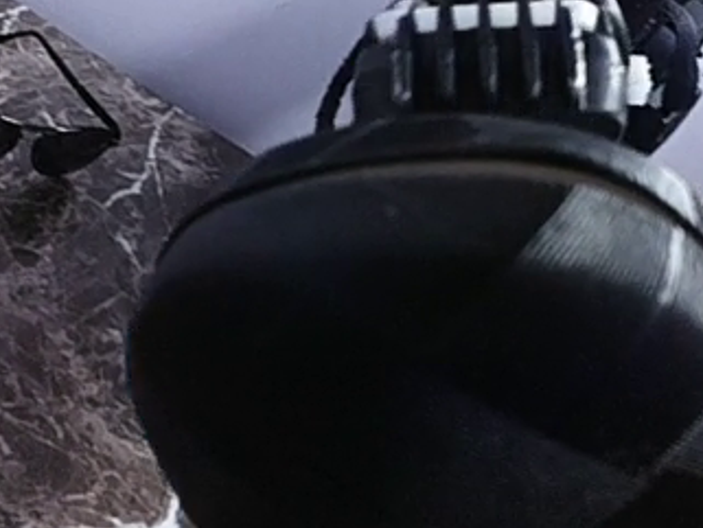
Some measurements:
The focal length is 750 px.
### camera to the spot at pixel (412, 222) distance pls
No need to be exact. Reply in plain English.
I'd estimate 7 centimetres.

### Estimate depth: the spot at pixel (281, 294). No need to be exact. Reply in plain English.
The depth is 7 centimetres.

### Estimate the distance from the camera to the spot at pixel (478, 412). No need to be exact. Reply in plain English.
It's about 7 centimetres away.

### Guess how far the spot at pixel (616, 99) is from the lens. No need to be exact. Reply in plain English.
It's roughly 9 centimetres from the lens.

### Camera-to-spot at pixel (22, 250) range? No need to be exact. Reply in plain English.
The depth is 41 centimetres.

